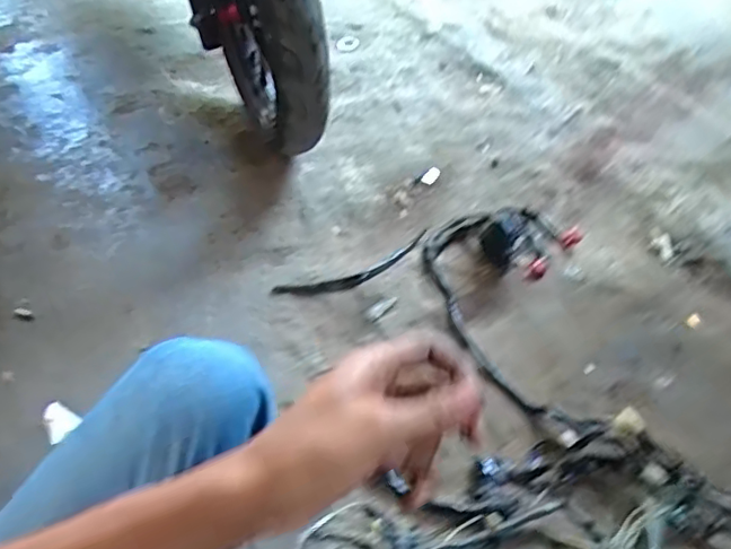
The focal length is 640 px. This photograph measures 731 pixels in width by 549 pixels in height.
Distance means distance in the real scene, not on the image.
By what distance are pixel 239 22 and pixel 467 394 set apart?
2.849ft

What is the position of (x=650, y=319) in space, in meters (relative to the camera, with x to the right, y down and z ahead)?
(0.423, 0.066, 0.957)

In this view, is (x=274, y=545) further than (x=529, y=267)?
No

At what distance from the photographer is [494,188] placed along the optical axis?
113.3 cm

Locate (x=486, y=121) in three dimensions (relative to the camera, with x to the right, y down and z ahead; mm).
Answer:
(239, -302, 1262)

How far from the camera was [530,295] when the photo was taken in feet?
3.222

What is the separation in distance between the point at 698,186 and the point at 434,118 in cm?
49.7

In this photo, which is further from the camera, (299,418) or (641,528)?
(641,528)

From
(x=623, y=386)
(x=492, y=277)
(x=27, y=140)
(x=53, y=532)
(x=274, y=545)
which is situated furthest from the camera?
(x=27, y=140)

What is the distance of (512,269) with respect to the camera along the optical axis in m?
1.020

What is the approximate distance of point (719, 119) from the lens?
1268 mm

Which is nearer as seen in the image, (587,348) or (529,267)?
(587,348)

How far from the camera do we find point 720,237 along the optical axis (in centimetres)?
104.7

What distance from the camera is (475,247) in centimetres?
103.2

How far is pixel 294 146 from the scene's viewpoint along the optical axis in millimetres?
1044

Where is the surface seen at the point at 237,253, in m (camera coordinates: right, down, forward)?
(-0.203, -0.033, 1.001)

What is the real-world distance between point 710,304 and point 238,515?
883mm

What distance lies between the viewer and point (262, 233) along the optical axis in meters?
1.034

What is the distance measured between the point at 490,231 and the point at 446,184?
0.187 m

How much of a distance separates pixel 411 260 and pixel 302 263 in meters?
0.175

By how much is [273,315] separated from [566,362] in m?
0.425

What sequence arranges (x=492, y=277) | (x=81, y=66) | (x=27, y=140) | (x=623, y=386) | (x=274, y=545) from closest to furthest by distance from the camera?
(x=274, y=545) → (x=623, y=386) → (x=492, y=277) → (x=27, y=140) → (x=81, y=66)

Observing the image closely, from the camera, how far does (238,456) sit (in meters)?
0.328
